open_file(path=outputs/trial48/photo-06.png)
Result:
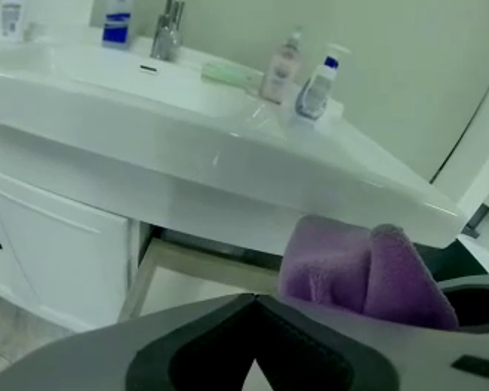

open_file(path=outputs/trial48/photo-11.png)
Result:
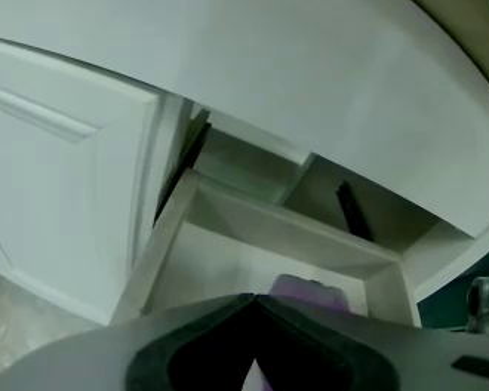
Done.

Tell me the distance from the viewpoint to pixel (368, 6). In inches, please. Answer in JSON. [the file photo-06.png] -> {"answer_in": 22.1}
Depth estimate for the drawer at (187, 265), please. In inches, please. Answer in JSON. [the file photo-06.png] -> {"answer_in": 13.1}
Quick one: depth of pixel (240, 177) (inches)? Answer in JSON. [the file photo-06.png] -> {"answer_in": 6.4}
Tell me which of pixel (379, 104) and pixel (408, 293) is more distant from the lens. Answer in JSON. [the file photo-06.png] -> {"answer": "pixel (379, 104)"}
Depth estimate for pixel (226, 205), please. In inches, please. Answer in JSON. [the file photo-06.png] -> {"answer_in": 8.8}
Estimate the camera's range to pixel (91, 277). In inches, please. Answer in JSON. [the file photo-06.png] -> {"answer_in": 12.1}
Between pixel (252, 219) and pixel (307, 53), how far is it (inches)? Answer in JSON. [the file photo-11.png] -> {"answer_in": 5.5}
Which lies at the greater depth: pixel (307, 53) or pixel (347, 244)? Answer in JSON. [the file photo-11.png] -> {"answer": "pixel (347, 244)"}
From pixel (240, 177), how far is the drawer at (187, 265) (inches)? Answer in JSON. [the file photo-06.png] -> {"answer_in": 8.9}
